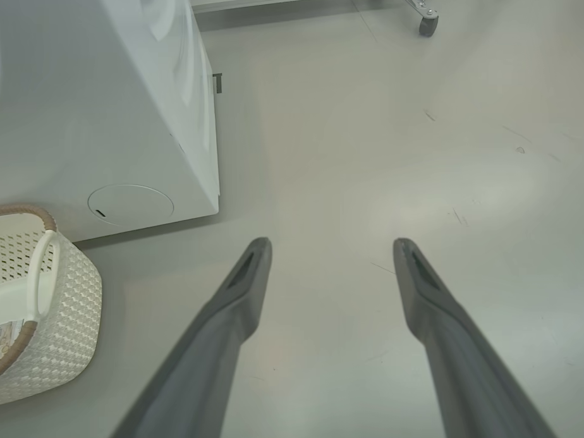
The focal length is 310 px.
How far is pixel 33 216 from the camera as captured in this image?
0.424 meters

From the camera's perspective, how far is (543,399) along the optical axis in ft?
1.129

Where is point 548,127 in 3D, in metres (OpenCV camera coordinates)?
(0.553, -0.201, 0.620)

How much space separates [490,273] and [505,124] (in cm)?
37.9

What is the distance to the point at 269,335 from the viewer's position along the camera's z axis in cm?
43.6

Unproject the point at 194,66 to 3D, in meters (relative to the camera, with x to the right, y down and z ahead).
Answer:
(-0.177, -0.278, 0.599)

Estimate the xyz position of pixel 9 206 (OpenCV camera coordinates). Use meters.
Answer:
(-0.364, -0.016, 0.419)

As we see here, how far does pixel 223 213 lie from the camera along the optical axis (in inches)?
22.58

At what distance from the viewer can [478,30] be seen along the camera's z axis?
868 millimetres

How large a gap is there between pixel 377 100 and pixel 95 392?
76.1 centimetres

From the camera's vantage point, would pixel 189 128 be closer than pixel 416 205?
Yes

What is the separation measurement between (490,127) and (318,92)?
39.8 cm

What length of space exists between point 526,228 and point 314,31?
802 millimetres

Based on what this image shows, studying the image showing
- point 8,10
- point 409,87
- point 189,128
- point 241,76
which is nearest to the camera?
point 8,10

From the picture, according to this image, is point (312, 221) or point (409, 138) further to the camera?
point (409, 138)

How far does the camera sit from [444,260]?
18.65 inches

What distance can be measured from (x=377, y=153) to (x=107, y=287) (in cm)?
54.1

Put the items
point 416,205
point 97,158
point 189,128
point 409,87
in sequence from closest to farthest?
point 97,158, point 189,128, point 416,205, point 409,87

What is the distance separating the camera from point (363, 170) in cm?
60.4

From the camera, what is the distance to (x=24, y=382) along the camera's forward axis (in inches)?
13.58

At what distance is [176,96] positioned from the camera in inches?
16.95

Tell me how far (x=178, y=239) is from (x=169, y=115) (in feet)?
0.764

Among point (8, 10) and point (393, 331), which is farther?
point (393, 331)
